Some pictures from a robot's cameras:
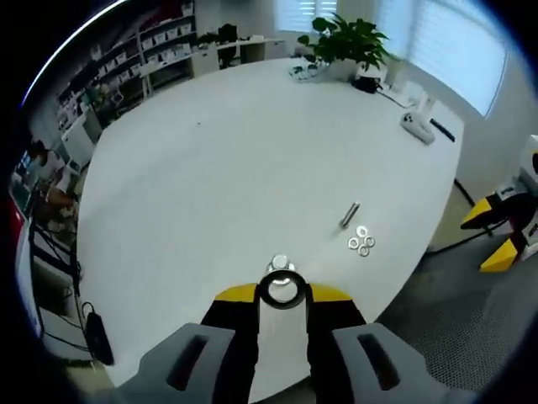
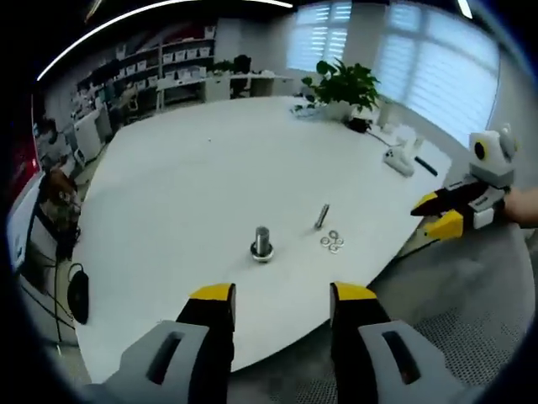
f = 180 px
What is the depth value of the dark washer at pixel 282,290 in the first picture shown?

It's 8.7 inches away.

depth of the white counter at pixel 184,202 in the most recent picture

It's about 13.7 inches away.

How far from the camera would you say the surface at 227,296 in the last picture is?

Roughly 3.4 inches from the viewpoint.

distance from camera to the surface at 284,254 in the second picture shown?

The surface at 284,254 in the second picture shown sits about 11.6 inches away.

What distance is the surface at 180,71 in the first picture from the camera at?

Roughly 116.5 inches from the viewpoint.

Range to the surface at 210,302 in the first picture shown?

Depth: 8.2 inches.

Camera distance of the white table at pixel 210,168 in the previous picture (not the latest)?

It's about 13.3 inches away.

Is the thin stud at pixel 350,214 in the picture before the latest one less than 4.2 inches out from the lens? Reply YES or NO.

NO.

